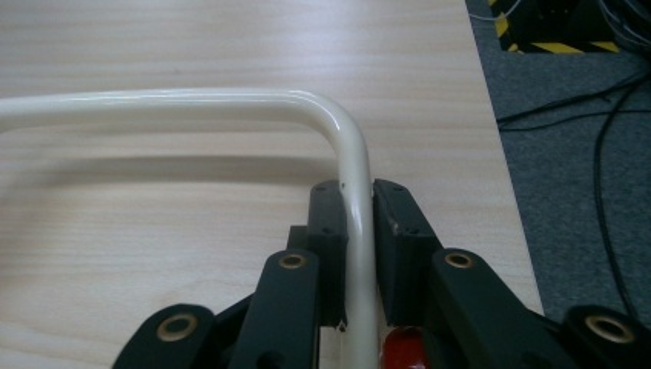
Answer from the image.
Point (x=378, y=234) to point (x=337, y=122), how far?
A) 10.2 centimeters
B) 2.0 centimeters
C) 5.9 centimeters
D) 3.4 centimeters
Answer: D
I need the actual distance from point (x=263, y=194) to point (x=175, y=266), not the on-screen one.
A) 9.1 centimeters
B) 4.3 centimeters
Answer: B
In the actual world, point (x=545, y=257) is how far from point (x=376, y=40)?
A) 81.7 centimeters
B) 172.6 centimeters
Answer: A
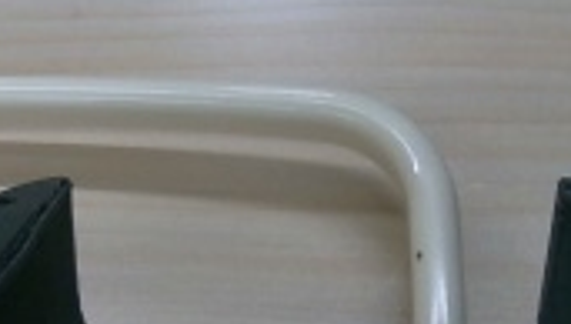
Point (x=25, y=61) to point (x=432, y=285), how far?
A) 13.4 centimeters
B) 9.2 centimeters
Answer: A
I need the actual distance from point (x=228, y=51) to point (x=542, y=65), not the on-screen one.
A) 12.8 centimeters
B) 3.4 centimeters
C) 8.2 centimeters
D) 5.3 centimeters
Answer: C
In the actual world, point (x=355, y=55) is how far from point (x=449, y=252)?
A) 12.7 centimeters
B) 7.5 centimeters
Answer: B
